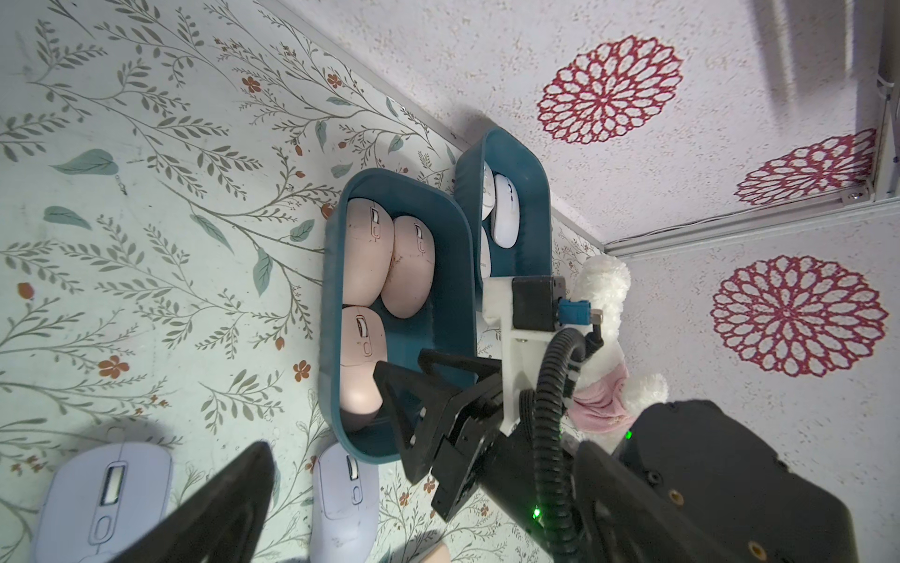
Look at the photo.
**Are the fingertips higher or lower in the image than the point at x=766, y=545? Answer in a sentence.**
The fingertips are higher in the image.

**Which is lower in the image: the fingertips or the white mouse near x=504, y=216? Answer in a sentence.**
In the image, the fingertips appear lower than the white mouse near x=504, y=216.

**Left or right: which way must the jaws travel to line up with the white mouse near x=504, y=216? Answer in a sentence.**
To grasp the white mouse near x=504, y=216, the jaws have to slide right.

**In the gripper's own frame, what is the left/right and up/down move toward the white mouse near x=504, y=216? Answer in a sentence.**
To line the gripper up with the white mouse near x=504, y=216 in its own frame, it should move 4.7 inches right and 2.0 inches down.

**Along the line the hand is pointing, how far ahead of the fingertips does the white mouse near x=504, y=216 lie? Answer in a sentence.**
In the gripper's forward direction, the gap from the tips to the white mouse near x=504, y=216 measures 16.5 inches.

